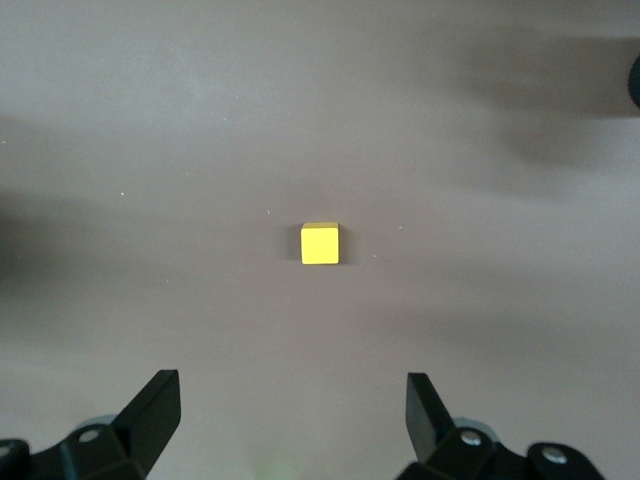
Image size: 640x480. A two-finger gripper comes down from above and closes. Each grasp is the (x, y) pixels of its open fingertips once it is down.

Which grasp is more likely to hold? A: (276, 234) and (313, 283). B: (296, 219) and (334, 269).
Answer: B

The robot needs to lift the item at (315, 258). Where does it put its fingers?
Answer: [[296, 241], [346, 240]]

